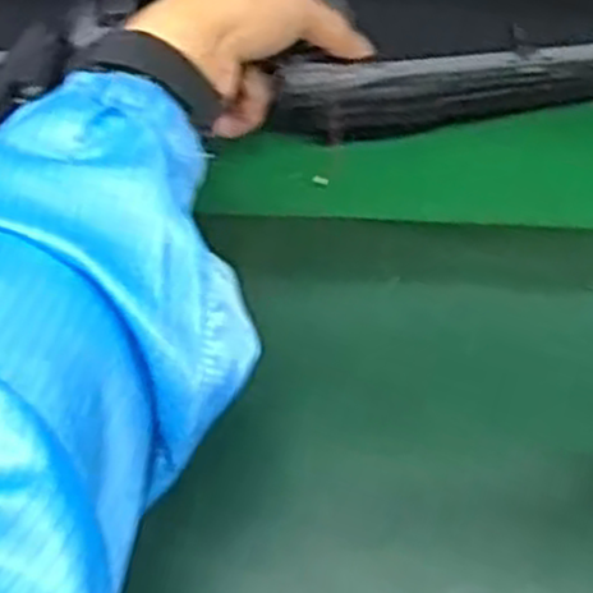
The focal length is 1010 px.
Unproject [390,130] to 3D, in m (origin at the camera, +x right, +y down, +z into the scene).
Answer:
(0.048, -0.083, 0.515)

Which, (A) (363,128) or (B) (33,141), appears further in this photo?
(A) (363,128)

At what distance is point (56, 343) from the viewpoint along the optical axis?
315 millimetres

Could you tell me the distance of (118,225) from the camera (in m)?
0.341

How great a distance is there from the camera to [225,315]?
0.360 meters

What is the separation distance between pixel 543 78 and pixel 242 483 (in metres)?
0.261

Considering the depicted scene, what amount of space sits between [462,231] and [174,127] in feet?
0.555

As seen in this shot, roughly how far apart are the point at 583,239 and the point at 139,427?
0.256m

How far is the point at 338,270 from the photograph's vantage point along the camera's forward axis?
0.483m

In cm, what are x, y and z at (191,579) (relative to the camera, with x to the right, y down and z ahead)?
(-4.5, 12.1, 42.5)

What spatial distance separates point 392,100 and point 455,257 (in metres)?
0.085

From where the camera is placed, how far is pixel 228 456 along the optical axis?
17.57 inches

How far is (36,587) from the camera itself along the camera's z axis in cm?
25.9

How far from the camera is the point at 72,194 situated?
343mm

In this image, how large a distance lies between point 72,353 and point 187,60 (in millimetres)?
162

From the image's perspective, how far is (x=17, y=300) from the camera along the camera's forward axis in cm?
31.4

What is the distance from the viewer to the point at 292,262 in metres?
0.480

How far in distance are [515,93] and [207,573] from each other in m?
0.290

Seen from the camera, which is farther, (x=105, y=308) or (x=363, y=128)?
(x=363, y=128)

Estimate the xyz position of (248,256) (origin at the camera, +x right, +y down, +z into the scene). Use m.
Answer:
(-0.022, -0.018, 0.476)
